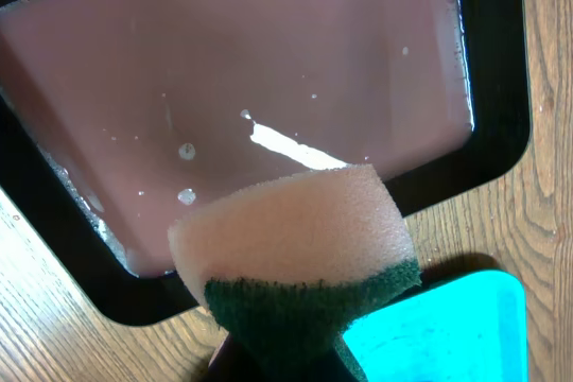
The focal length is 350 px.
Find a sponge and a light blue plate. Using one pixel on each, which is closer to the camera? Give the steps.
Sponge: at (293, 255), depth ≈ 6.9 cm
Light blue plate: at (447, 335), depth ≈ 30.5 cm
Depths: 6.9 < 30.5
Closer: sponge
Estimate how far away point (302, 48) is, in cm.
19.5
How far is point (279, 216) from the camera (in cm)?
7.2
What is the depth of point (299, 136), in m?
0.214
